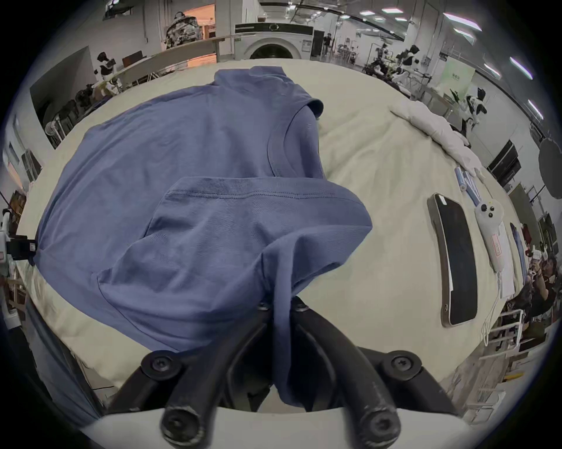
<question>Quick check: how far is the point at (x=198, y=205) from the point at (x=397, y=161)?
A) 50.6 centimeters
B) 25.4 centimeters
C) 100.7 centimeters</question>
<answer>B</answer>
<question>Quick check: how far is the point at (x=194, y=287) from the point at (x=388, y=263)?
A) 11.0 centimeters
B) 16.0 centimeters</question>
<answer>B</answer>
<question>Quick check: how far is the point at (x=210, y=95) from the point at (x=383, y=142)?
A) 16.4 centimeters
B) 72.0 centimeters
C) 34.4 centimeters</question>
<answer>C</answer>
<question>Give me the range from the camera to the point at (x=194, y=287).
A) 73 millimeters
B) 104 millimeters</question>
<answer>B</answer>
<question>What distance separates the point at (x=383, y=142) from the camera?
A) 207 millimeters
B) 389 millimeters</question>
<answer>A</answer>
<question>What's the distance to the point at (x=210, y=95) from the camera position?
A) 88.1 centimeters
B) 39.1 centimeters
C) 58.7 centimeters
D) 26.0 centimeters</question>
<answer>D</answer>
